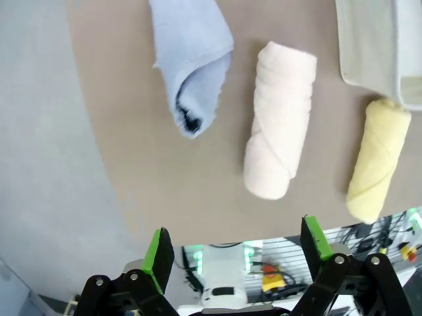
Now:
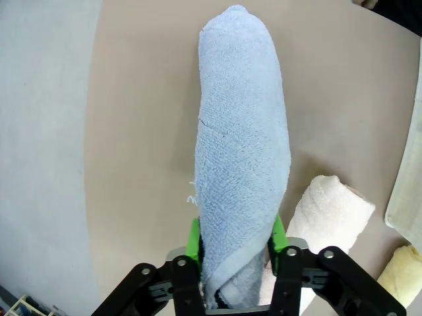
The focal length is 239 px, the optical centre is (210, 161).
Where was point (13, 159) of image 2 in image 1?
[19, 169]
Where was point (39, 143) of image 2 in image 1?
[38, 143]
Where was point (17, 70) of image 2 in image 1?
out of view
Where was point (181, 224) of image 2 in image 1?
[174, 126]
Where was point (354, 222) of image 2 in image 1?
[299, 70]
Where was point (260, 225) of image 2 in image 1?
[198, 53]
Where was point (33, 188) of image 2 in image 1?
[46, 187]
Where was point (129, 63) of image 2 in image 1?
[98, 20]
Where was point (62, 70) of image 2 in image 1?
[37, 70]
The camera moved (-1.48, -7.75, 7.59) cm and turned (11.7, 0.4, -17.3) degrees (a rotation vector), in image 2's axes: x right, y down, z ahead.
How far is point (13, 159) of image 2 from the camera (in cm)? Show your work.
Match in image 1: (19, 169)
Lens distortion: too large to triangulate
Depth: about 137.7 cm
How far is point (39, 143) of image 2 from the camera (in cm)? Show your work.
Match in image 1: (38, 143)
Lens distortion: too large to triangulate
Depth: about 129.5 cm
